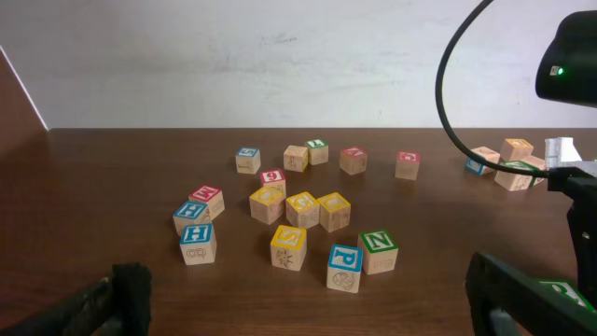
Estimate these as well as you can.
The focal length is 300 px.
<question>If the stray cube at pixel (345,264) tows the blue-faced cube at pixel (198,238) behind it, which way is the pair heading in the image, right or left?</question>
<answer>right</answer>
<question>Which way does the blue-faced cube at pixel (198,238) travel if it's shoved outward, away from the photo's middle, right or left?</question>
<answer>left</answer>
